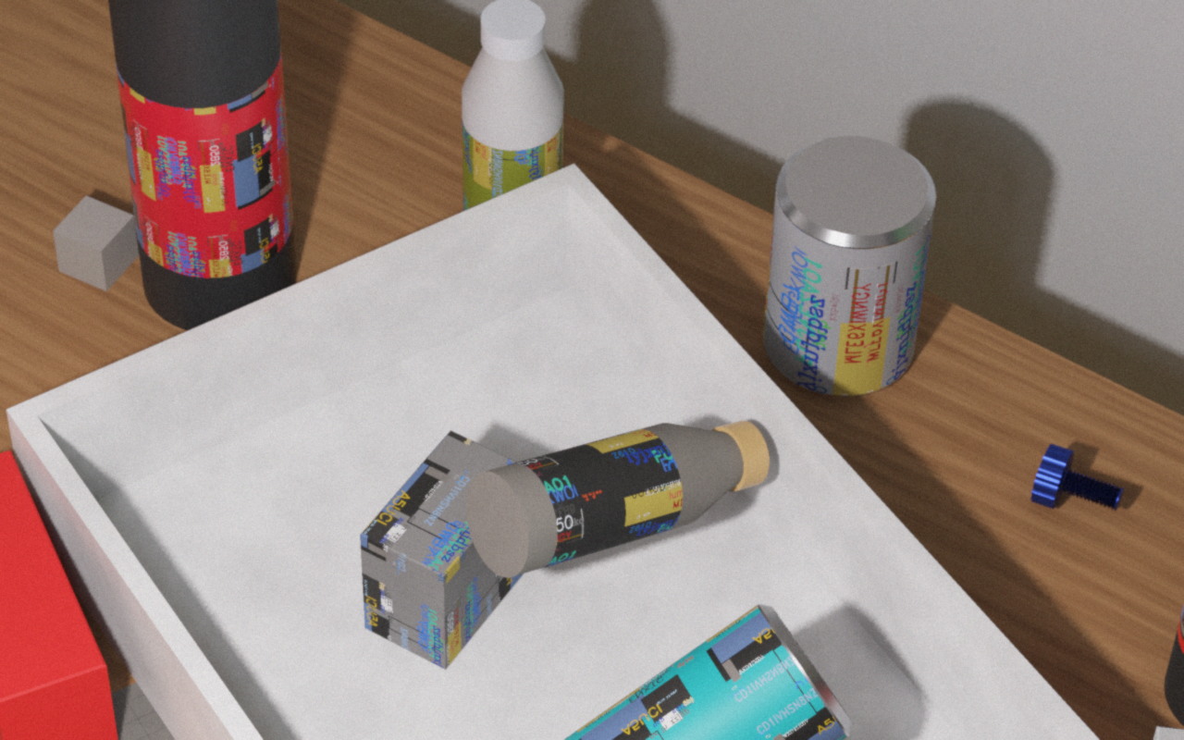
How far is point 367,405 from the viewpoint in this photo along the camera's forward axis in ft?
4.920

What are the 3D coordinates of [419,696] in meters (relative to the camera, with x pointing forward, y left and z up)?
(1.385, 0.076, -0.144)

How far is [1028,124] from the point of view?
1646mm

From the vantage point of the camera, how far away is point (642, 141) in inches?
72.49

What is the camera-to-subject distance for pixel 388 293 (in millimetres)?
1479

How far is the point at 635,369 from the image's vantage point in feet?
4.984

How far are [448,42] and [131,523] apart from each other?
20.98 inches

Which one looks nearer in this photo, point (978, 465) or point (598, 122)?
point (978, 465)

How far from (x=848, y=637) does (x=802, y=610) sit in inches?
1.00

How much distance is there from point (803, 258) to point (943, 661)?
20.7 cm

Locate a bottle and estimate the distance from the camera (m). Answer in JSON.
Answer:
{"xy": [511, 105], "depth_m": 1.478}

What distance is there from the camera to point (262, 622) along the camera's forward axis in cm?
141.1

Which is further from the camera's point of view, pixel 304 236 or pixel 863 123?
pixel 863 123

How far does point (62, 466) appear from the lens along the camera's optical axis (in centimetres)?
137.6

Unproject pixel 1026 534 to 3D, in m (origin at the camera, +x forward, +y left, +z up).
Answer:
(1.459, -0.202, -0.076)

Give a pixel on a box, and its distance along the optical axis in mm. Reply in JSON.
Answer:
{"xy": [431, 558], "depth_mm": 1351}

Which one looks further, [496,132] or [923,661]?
[496,132]

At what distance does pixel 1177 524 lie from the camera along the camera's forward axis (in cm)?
146.5

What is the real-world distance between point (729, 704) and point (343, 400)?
31.2 centimetres
